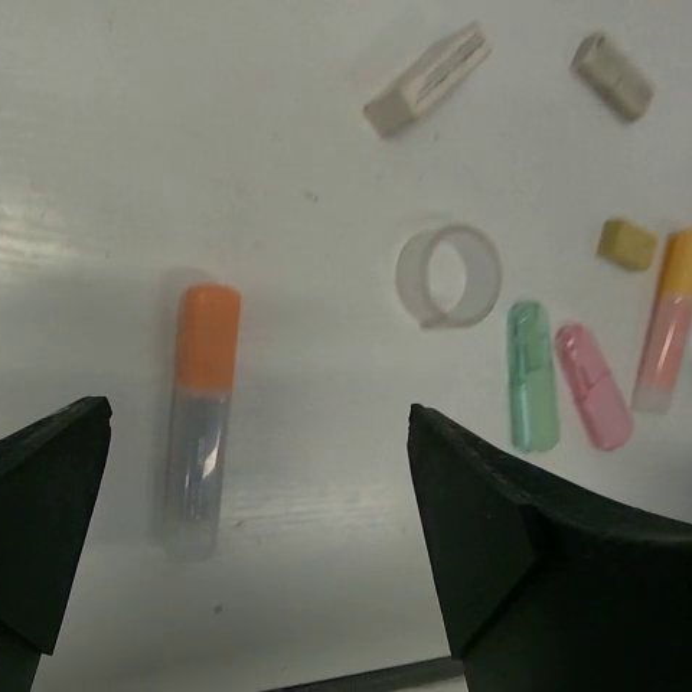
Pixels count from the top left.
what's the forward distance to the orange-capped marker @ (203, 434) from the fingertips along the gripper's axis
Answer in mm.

47 millimeters.

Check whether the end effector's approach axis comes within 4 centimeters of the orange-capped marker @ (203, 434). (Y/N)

N.

